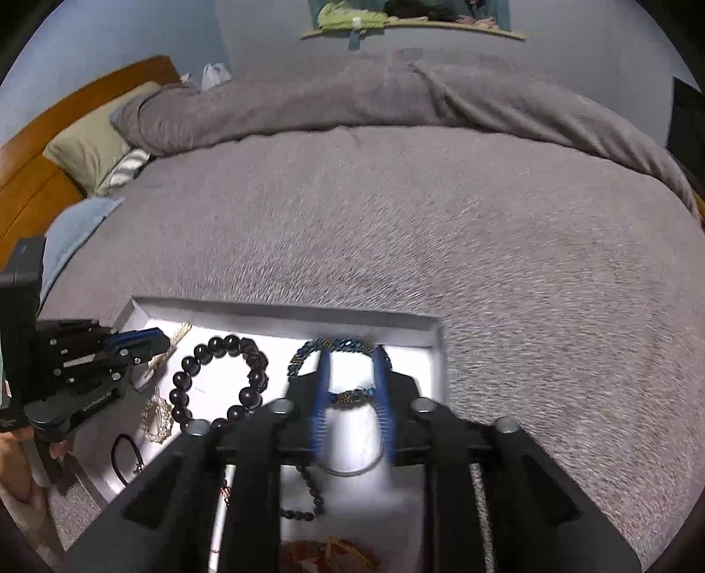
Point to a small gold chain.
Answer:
(157, 415)

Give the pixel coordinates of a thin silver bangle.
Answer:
(353, 472)

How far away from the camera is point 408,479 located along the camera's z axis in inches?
4.51

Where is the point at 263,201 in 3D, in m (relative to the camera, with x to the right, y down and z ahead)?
(-0.113, -0.117, 0.335)

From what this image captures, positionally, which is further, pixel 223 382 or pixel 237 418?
pixel 223 382

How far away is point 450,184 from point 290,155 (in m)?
0.284

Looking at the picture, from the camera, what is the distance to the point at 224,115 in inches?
22.00

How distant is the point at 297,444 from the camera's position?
2.68 inches

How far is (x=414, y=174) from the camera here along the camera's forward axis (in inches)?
12.45

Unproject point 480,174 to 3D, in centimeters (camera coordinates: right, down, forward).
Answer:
(16.7, -14.6, 29.6)

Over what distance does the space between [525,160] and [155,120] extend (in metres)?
1.084

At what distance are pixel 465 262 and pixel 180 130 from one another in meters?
0.882

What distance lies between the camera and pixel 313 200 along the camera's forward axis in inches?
12.25

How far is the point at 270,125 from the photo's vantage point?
1.735ft

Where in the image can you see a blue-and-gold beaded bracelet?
(339, 345)

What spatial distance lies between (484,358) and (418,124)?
46.1 cm

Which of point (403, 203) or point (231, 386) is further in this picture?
point (403, 203)

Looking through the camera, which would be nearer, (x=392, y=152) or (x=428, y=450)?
(x=428, y=450)

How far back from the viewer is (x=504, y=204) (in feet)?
0.826

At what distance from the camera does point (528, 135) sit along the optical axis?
1.204 ft
